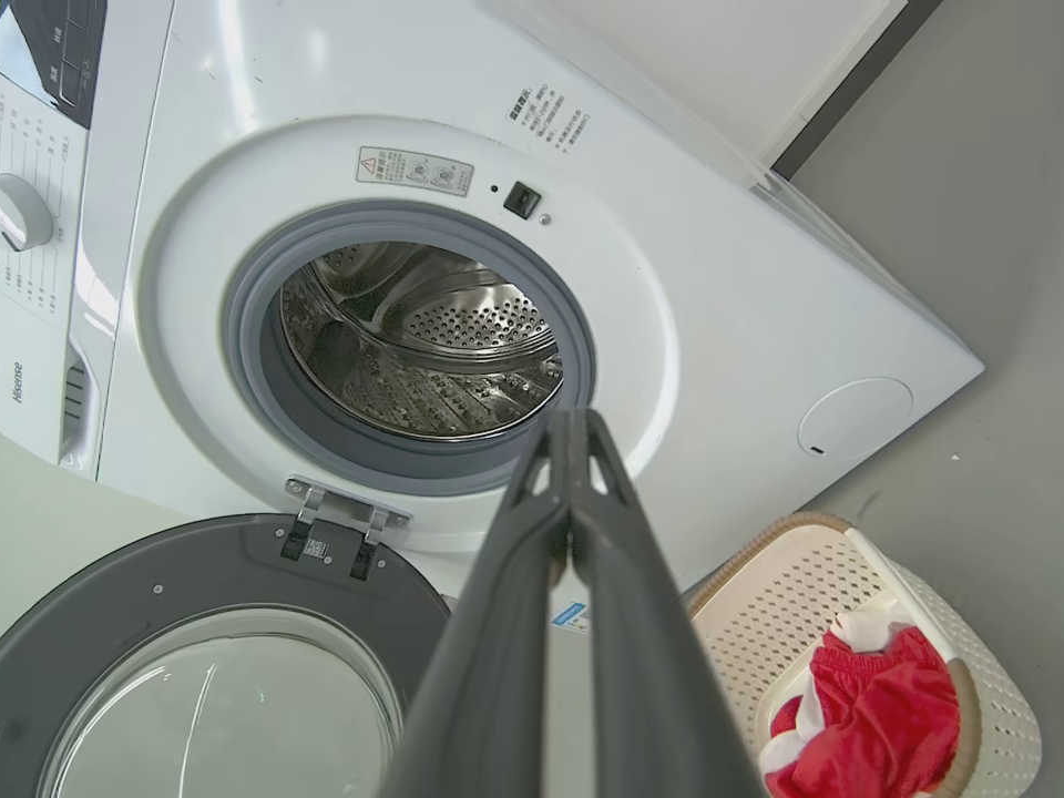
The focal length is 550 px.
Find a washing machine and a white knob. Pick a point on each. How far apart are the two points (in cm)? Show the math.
Washing machine: pixel (369, 164), depth: about 39.6 cm
White knob: pixel (14, 208), depth: about 39.8 cm
Difference across the image: about 27.5 cm
Depth difference = 39.8 - 39.6 = 0.2 cm
Distance = sqrt(difference across the image^2 + depth difference^2) = sqrt(27.5^2 + 0.2^2) = 27.5 cm
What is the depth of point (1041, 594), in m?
0.432
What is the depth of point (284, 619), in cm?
53.8
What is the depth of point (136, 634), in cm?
48.5
